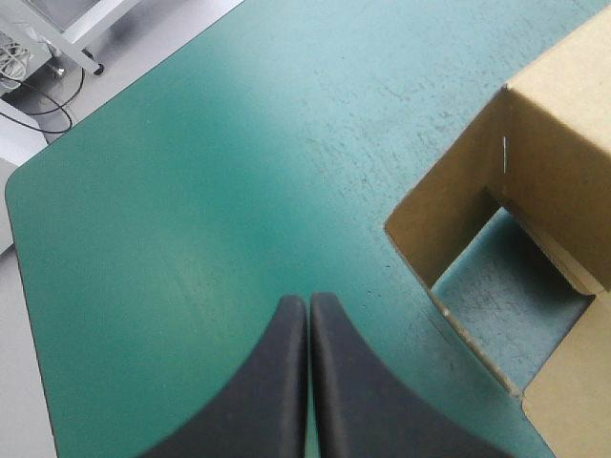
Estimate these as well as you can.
<question>Less than 3 cm from the camera: is that where point (243, 427) is?</question>
<answer>nope</answer>
<question>Less than 18 cm from the camera: is that where point (419, 305) is?</question>
<answer>nope</answer>
<question>Less than 18 cm from the camera: is that where point (179, 208) is?</question>
<answer>nope</answer>
<question>Less than 74 cm from the camera: is that where point (107, 433) is?</question>
<answer>yep</answer>
